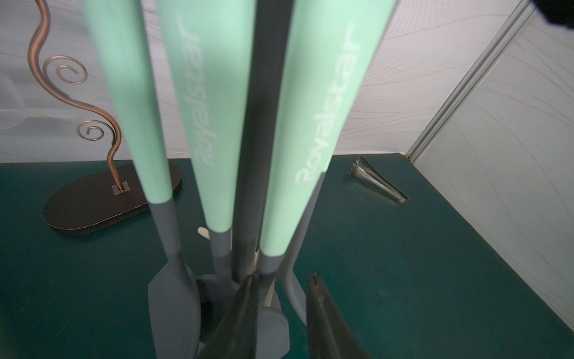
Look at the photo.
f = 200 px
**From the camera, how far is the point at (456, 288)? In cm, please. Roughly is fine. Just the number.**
42

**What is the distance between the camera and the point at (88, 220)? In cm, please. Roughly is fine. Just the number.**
34

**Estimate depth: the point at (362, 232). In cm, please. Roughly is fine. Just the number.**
47

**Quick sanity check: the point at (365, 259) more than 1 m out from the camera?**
No

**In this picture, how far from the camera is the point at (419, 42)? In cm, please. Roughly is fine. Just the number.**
48

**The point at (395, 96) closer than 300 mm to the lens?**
No

